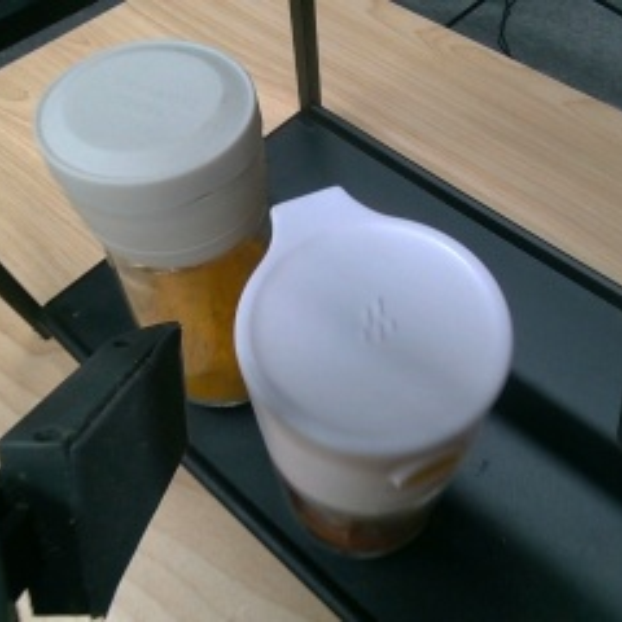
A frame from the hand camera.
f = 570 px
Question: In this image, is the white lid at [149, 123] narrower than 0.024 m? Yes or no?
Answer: no

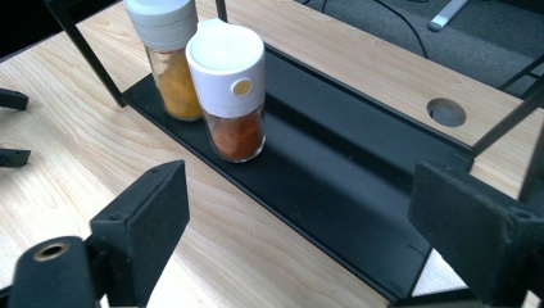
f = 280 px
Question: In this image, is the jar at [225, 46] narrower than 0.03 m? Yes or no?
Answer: no

